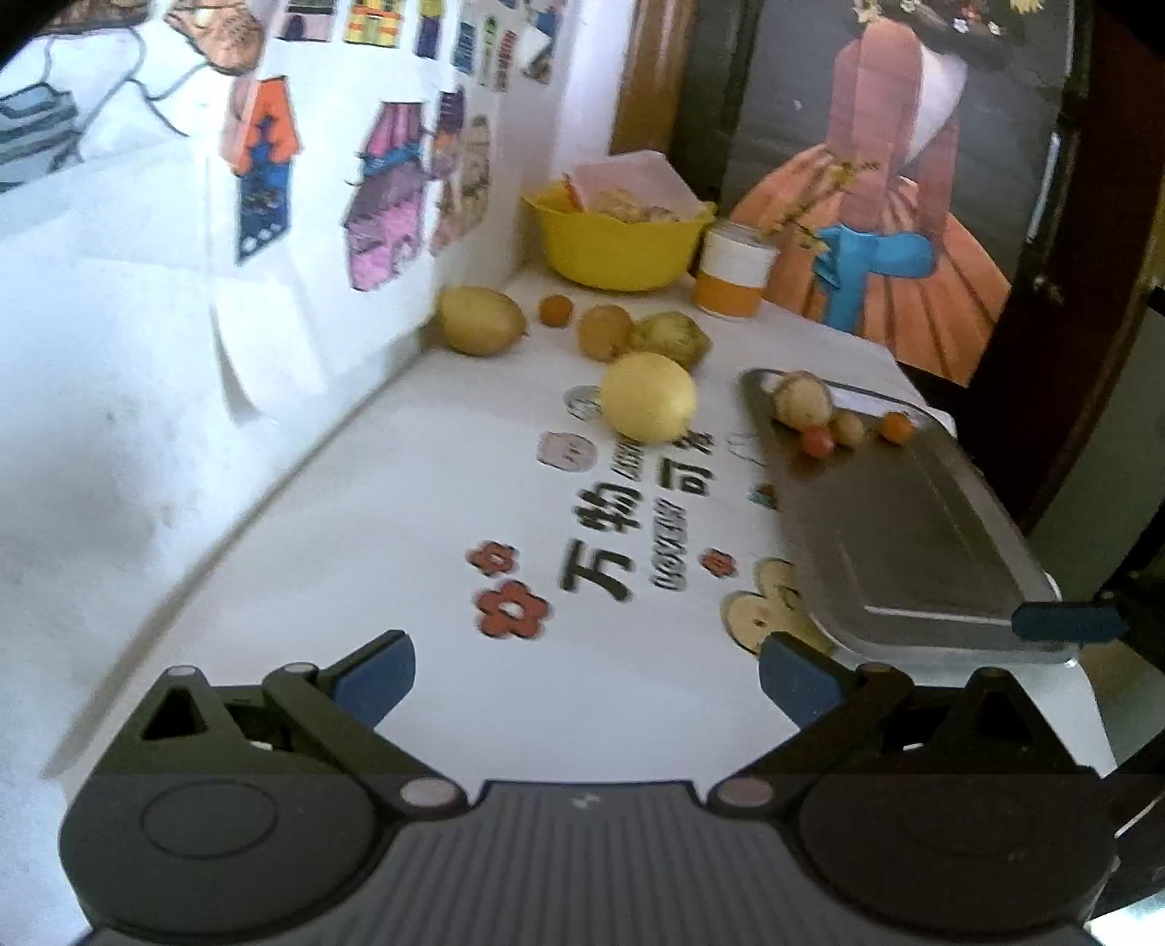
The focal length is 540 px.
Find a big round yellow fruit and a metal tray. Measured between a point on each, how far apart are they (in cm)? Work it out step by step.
Big round yellow fruit: at (645, 395), depth ~ 30.1 cm
Metal tray: at (911, 563), depth ~ 28.1 cm
Difference in the image plane ~ 18.9 cm
Depth difference = 30.1 - 28.1 = 2.0 cm
Straight-line distance = sqrt(difference in the image plane**2 + depth difference**2) = sqrt(18.9**2 + 2.0**2) = 19.0 cm
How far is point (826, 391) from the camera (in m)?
0.363
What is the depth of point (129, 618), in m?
0.148
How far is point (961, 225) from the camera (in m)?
0.690
